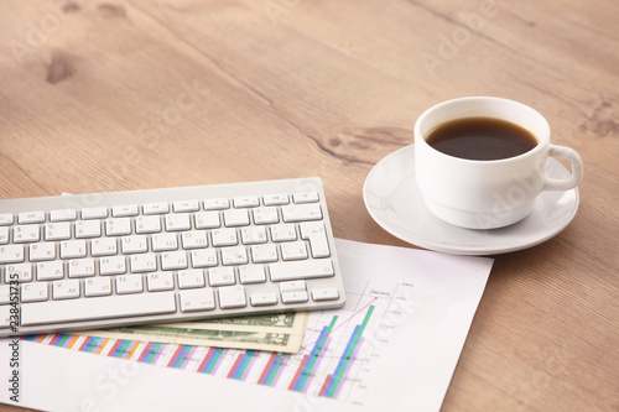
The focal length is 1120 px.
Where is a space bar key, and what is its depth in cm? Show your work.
Location: (98, 308)
Endpoints: (21, 314), (175, 301)
Size in pixels = sqrt((175 - 21)^2 + (314 - 301)^2) = 155 px
Physical size ≈ 9.3 cm
Distance from the camera = focal length * physical size / size in pixels = 1120 * 9.3 / 155 = 67.2 cm
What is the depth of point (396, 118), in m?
0.84
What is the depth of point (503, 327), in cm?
66.6
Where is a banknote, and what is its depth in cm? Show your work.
Location: (220, 332)
Endpoints: (82, 334), (305, 329)
Size in pixels = sqrt((305 - 82)^2 + (334 - 329)^2) = 223 px
Physical size ≈ 13.3 cm
Distance from the camera = focal length * physical size / size in pixels = 1120 * 13.3 / 223 = 66.8 cm
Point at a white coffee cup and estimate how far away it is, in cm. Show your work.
Location: (487, 177)
Endpoints: (415, 168), (582, 166)
Size in pixels = sqrt((582 - 415)^2 + (168 - 166)^2) = 167 px
Physical size ≈ 10.5 cm
Distance from the camera = focal length * physical size / size in pixels = 1120 * 10.5 / 167 = 70.4 cm
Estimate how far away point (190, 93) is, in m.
0.87
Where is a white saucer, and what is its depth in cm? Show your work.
Location: (452, 239)
Endpoints: (363, 197), (563, 227)
Size in pixels = sqrt((563 - 363)^2 + (227 - 197)^2) = 202 px
Physical size ≈ 13.2 cm
Distance from the camera = focal length * physical size / size in pixels = 1120 * 13.2 / 202 = 73.2 cm
